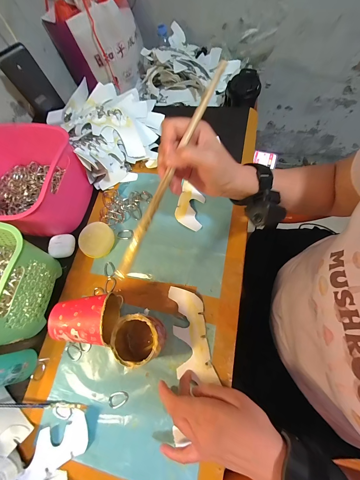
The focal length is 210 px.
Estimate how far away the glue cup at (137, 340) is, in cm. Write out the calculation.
Edge pixels: (110, 340), (165, 340)
Real size across the view ≈ 8.2 cm
Size in the image = 165 − 110 = 55 px
Depth = focal length × real size / size in the image = 210 × 8.2 / 55 = 31.3 cm
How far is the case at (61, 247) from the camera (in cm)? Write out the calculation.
Edge pixels: (48, 246), (75, 246)
Real size across the view ≈ 5.5 cm
Size in the image = 75 − 48 = 27 px
Depth = focal length × real size / size in the image = 210 × 5.5 / 27 = 42.8 cm
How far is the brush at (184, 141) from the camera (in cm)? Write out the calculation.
Edge pixels: (222, 60), (119, 278)
Real size across the view ≈ 28.2 cm
Size in the image = √((222 − 119)² + (278 − 60)²) = 241 px
Depth = focal length × real size / size in the image = 210 × 28.2 / 241 = 24.6 cm
